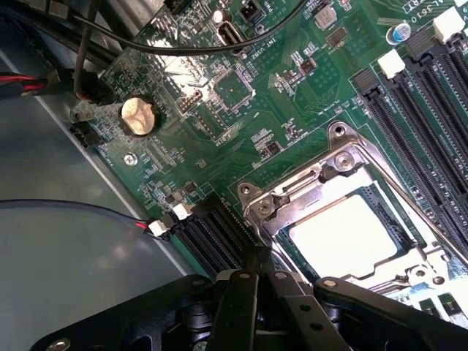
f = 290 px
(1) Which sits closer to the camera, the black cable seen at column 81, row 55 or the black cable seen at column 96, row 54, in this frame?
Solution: the black cable seen at column 81, row 55
